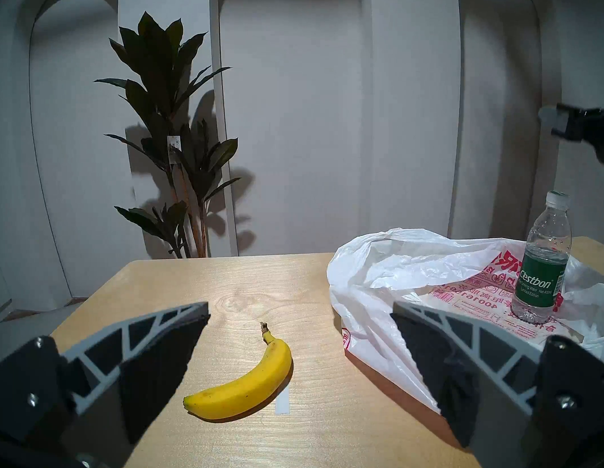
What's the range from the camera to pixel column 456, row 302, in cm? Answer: about 41.4 cm
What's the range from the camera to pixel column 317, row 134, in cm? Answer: about 159.0 cm
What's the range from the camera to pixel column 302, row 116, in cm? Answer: about 155.3 cm
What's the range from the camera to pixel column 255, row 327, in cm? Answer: about 38.5 cm
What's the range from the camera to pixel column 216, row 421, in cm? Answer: about 25.0 cm
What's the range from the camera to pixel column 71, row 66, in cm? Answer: about 135.9 cm
